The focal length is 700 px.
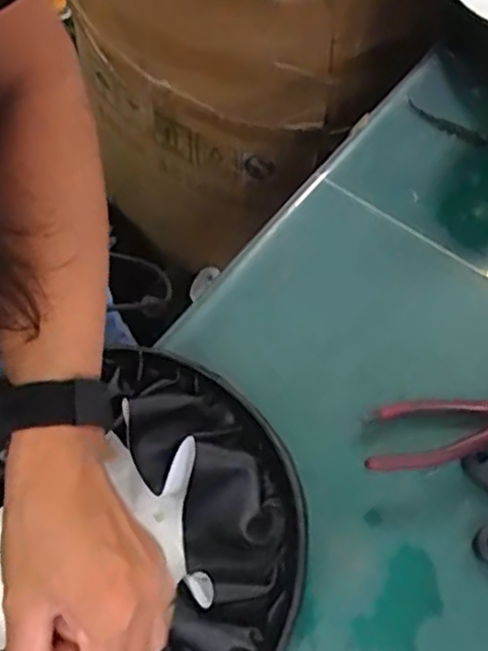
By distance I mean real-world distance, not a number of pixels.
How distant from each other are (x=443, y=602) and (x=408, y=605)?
0.023 m

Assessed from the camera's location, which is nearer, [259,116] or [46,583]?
[46,583]

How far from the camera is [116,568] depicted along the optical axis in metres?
0.334

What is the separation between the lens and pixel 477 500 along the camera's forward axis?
0.485 m

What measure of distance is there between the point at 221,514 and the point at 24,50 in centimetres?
27.2

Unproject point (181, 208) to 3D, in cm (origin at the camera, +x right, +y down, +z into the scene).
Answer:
(-9.7, -18.1, 107.0)

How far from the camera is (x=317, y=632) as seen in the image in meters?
0.451

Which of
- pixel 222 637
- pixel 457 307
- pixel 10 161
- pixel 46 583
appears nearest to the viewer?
pixel 10 161

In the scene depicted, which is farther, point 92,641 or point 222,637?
point 222,637

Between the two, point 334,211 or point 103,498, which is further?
point 334,211

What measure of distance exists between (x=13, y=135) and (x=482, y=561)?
384mm

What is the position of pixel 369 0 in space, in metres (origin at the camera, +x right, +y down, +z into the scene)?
(0.135, -0.349, 0.717)

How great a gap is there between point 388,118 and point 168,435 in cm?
37.6

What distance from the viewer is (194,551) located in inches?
16.58

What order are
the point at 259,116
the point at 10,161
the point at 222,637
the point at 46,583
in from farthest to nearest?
the point at 259,116
the point at 222,637
the point at 46,583
the point at 10,161

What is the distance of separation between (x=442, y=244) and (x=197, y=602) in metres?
0.339

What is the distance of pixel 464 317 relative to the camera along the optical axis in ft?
1.776

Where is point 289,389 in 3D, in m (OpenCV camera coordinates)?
(0.033, 0.045, 0.511)

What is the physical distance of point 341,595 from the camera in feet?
1.513

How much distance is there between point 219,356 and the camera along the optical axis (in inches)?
20.76

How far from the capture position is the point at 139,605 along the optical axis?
13.32 inches

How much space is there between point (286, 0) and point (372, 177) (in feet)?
0.744

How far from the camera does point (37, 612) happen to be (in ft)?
1.103
